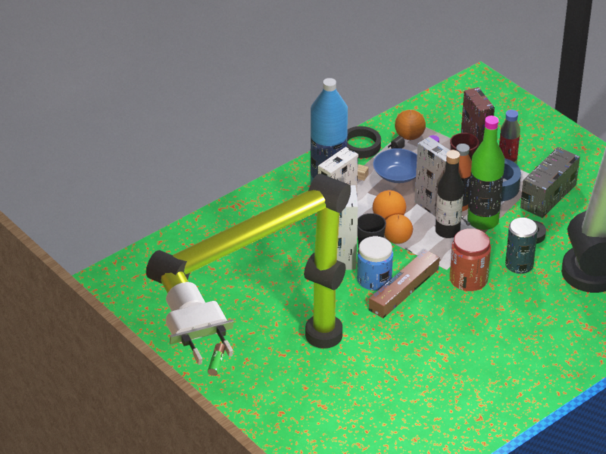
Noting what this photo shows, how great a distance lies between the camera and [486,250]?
415.0 centimetres

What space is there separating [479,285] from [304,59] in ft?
7.79

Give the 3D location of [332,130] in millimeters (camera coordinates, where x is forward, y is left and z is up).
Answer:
(4335, -69, 227)

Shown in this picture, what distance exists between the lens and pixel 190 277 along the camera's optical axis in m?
4.25

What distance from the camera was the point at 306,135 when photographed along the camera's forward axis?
6105 mm

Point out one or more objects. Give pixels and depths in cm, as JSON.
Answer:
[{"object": "box", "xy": [404, 284], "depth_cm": 417.4}, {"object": "bowl", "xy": [396, 165], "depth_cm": 455.0}]

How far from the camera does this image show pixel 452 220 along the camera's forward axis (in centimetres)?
431.5

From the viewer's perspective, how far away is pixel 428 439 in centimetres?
387.2

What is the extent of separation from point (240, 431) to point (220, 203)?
4.147 feet

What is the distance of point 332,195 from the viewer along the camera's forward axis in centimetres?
380.8

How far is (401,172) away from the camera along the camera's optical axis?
4530 mm

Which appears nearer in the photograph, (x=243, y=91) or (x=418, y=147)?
(x=418, y=147)

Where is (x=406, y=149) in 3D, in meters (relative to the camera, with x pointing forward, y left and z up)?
(4.604, -0.258, 0.194)

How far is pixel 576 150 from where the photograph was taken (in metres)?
4.60

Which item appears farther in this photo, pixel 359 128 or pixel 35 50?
pixel 35 50

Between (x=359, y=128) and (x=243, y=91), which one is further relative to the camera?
(x=243, y=91)

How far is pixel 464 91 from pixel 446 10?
2216 millimetres

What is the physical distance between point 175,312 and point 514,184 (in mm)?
1119
